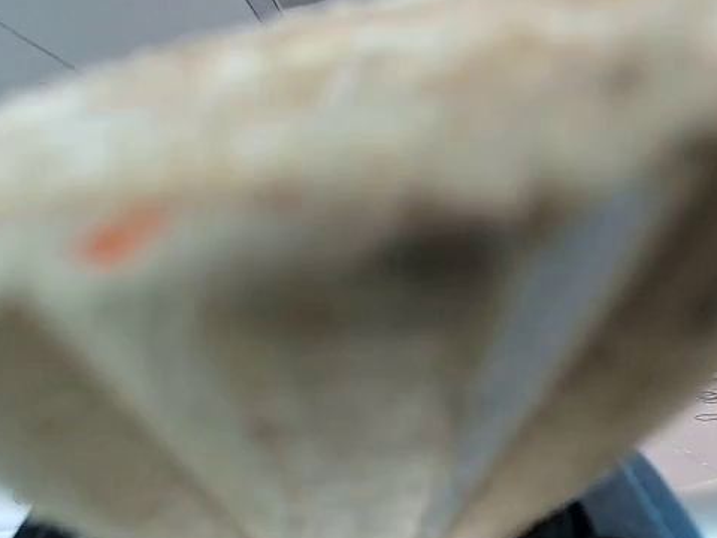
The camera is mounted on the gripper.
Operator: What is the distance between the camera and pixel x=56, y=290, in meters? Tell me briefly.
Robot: The range from the camera to pixel x=56, y=290 is 0.054m.
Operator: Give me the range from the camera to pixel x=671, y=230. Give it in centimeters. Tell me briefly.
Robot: The depth of pixel x=671, y=230 is 5.5cm.
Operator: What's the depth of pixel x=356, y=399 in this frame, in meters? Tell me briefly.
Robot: Along the camera's viewing axis, pixel x=356, y=399 is 0.048m out.
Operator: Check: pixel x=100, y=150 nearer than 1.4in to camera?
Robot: no
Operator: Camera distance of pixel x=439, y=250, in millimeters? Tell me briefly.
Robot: The distance from the camera to pixel x=439, y=250 is 52mm.
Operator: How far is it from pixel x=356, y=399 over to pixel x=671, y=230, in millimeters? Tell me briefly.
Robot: The direct distance between pixel x=356, y=399 and pixel x=671, y=230 works out to 41mm.
